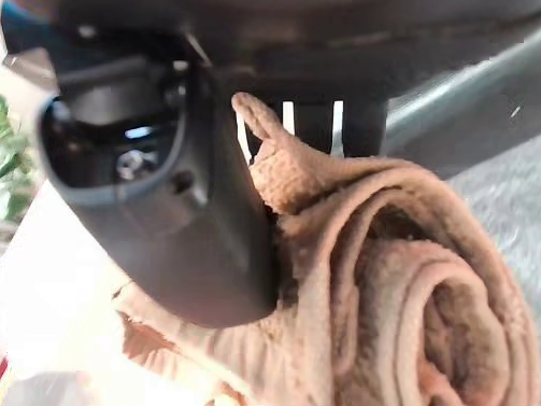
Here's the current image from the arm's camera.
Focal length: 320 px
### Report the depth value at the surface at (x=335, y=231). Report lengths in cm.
7.1 centimetres from the camera.

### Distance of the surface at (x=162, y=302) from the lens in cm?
Its depth is about 6.9 centimetres.

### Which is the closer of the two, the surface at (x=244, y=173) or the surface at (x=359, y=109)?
The nearer one is the surface at (x=244, y=173).

